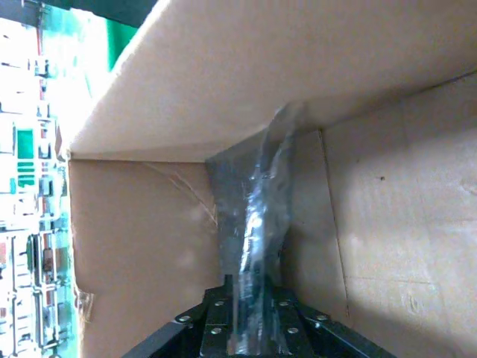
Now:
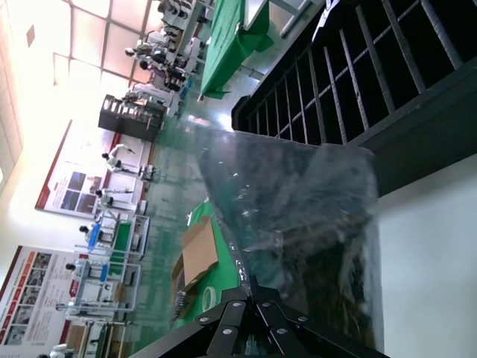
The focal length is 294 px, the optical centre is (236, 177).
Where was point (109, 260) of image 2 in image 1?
[15, 172]
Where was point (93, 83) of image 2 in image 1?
out of view
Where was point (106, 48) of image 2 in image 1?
out of view
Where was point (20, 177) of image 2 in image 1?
out of view
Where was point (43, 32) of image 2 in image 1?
out of view
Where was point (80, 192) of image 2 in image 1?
out of view
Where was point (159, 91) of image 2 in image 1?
out of view
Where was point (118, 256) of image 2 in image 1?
[25, 166]
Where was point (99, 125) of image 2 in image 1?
out of view
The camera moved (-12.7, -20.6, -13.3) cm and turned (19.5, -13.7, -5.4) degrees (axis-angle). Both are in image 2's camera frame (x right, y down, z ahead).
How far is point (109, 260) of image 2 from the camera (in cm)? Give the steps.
In image 1: (15, 172)
Lens distortion: small
Without the rotation = (15, 172) rotated by (-19.5, 13.7, 5.4) degrees = (101, 253)
Parallax in x = 101 − 109 = -8 px, too small to triangulate
Depth ≈ 611.1 cm
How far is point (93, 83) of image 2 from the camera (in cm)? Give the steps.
In image 1: out of view, so can't triangulate
Depth ≈ 790.9 cm
